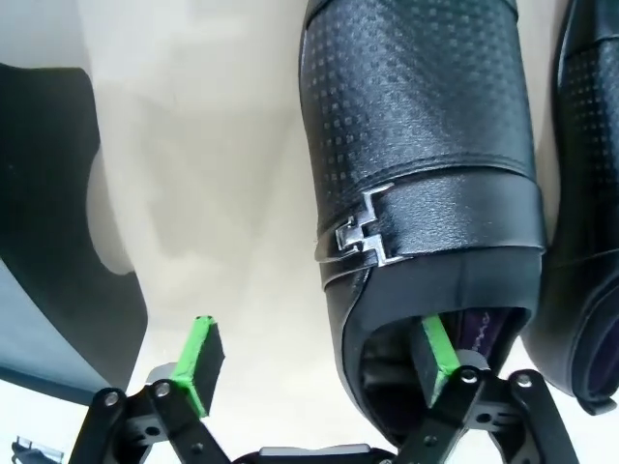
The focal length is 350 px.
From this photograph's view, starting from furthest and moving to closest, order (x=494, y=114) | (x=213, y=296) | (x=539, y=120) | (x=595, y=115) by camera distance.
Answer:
(x=213, y=296), (x=539, y=120), (x=595, y=115), (x=494, y=114)

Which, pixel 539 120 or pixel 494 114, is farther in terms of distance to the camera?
pixel 539 120

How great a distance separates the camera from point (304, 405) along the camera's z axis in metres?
0.269

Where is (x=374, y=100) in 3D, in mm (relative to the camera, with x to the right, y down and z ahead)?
(20, -45, 104)

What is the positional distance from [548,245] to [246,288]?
195 millimetres

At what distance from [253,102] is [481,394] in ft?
0.482

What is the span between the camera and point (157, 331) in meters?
0.224

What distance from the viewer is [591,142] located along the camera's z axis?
5.00 inches

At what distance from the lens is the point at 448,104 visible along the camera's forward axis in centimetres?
9.7

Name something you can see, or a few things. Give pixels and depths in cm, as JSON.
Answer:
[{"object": "black perforated strap shoe", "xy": [416, 127], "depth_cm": 9.9}]

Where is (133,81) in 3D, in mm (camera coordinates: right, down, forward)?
(-86, -77, 143)

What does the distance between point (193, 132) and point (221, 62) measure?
37 millimetres

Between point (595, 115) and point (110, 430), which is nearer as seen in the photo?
point (110, 430)

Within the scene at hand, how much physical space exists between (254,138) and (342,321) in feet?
0.314

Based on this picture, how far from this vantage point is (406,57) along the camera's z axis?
3.88 inches

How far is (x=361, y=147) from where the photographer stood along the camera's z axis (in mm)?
108

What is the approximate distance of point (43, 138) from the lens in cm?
10.8

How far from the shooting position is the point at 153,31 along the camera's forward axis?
13.1 centimetres
